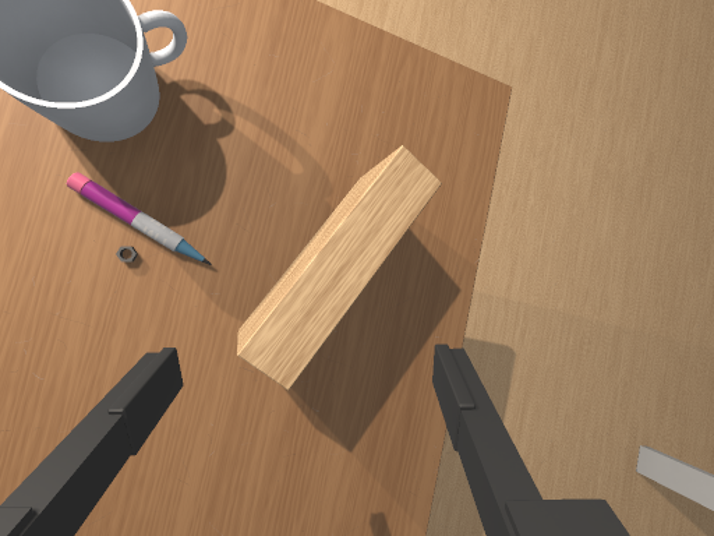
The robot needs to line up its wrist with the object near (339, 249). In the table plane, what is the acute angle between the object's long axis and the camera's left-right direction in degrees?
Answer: Approx. 52 deg.
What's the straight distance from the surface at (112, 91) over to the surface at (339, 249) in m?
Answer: Approx. 0.179 m.
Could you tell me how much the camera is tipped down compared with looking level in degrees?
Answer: Approx. 73 deg.
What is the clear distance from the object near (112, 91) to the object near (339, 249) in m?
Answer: Approx. 0.163 m.
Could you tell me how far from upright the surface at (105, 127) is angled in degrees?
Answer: Approx. 4 deg.
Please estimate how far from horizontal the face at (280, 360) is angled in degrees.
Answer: Approx. 0 deg.
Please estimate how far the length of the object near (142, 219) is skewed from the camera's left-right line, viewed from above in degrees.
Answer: Approx. 33 deg.
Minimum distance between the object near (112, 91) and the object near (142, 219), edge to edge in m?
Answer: Approx. 0.029 m.
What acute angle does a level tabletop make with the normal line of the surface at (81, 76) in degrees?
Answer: Approx. 90 deg.
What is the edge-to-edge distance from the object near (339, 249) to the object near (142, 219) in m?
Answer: Approx. 0.054 m.
